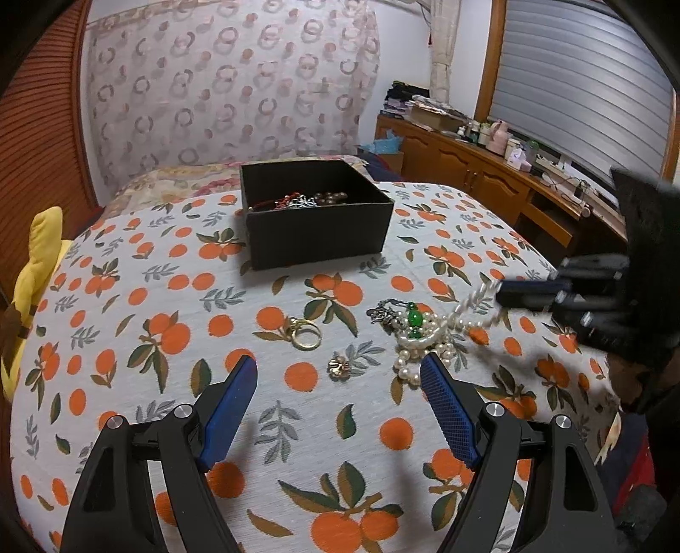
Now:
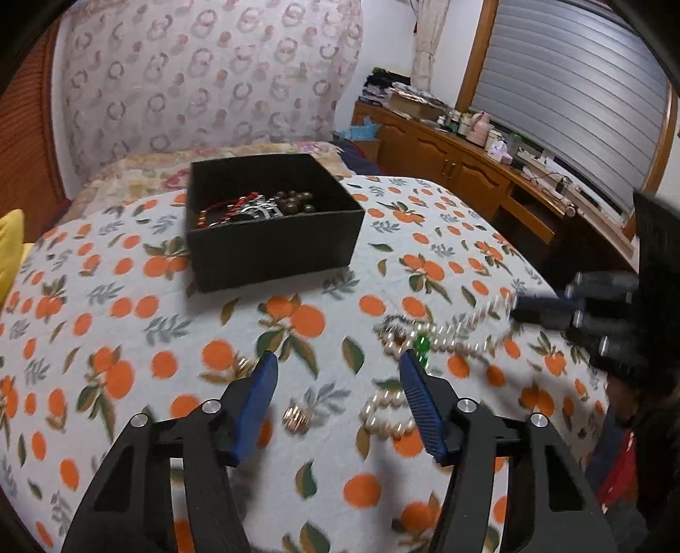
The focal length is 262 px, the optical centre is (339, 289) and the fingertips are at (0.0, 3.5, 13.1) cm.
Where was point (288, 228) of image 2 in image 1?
[331, 217]
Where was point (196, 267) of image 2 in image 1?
[252, 247]
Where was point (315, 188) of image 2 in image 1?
[348, 189]
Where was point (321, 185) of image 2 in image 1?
[355, 186]
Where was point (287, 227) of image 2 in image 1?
[330, 216]
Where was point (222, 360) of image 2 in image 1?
[275, 321]
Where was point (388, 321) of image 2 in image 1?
[416, 297]
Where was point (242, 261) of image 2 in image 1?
[292, 243]
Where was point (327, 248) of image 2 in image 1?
[362, 238]
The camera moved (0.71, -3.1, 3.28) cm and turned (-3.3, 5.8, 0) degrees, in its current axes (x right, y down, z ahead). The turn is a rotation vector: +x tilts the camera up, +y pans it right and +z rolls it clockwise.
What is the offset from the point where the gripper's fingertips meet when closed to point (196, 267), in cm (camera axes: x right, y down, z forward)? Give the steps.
Same point in image 1: (252, 247)
Lens distortion: large, but it mostly cancels out here
With the camera's turn undone = (252, 247) rotated by (3.3, -5.8, 0) degrees = (220, 229)
Disparity in y = 229 - 267 = -38 px
Pixels from centre = 229 - 289 = -60 px
Depth = (focal length × move down - pixels from centre × move ahead) / disparity = (262 × (-3.1) - (-60) × 3.28) / (-38) = (-812.2 - (-196.8)) / (-38) = -615.4 / (-38) = 16.2 cm
Right of the camera ≈ -9.9 cm
Down from the camera ≈ -1.5 cm
From the fingertips = (right, down, depth) - fingertips = (-9.9, -1.5, 16.2) - (0.0, 3.5, 13.1) = (-9.9, -5.0, 3.1) cm
Between the fingers? no
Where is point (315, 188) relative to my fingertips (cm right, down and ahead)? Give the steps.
Same point in image 1: (348, 189)
Lens distortion: small
With the camera's turn undone = (348, 189) rotated by (3.3, -5.8, 0) degrees = (321, 171)
Disparity in y = 171 - 188 = -17 px
Pixels from centre = 171 - 289 = -118 px
Depth = (focal length × move down - pixels from centre × move ahead) / disparity = (262 × (-3.1) - (-118) × 3.28) / (-17) = (-812.2 - (-387.04)) / (-17) = -425.16 / (-17) = 25.0 cm
Right of the camera ≈ -2.5 cm
Down from the camera ≈ -10.2 cm
From the fingertips = (right, down, depth) - fingertips = (-2.5, -10.2, 25.0) - (0.0, 3.5, 13.1) = (-2.5, -13.7, 11.9) cm
Between the fingers? no
